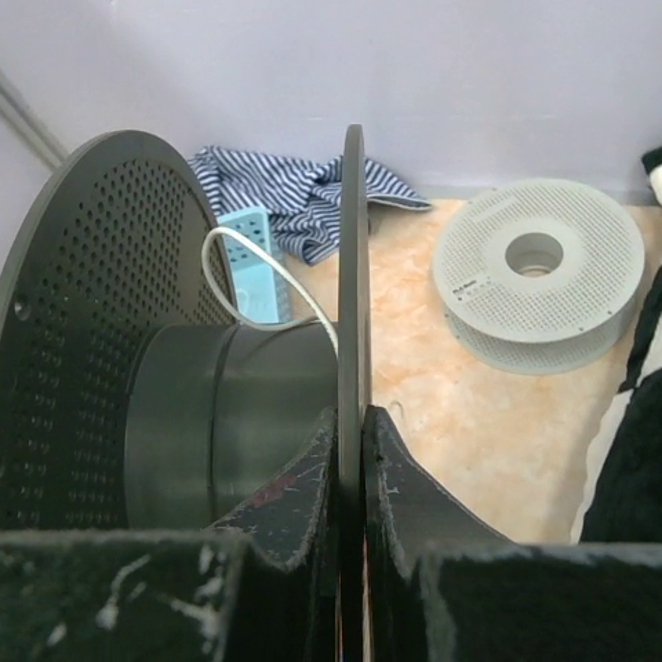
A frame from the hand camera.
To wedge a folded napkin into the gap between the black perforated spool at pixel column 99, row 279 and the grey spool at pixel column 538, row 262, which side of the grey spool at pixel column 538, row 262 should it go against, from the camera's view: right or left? left
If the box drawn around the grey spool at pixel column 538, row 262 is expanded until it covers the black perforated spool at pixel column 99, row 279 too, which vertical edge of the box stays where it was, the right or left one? right
